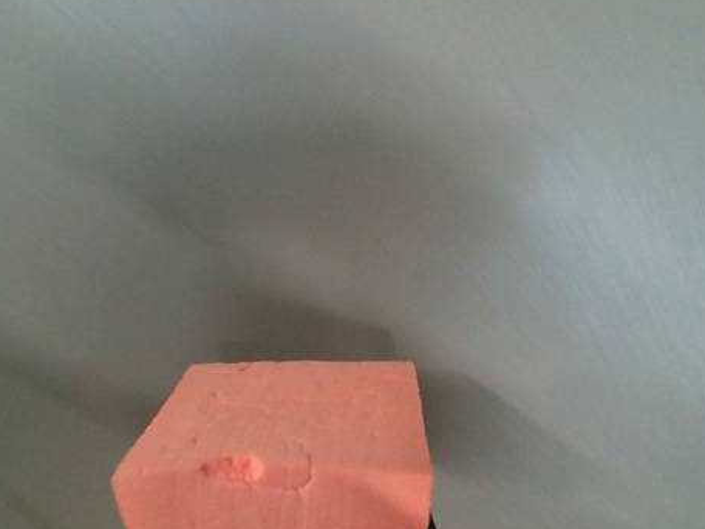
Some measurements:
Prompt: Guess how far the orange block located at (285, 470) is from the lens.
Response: 109 mm.

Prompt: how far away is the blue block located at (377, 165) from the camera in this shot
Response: I don't see any blue block in this image.

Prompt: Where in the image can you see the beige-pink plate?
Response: I can't find the beige-pink plate in this picture.

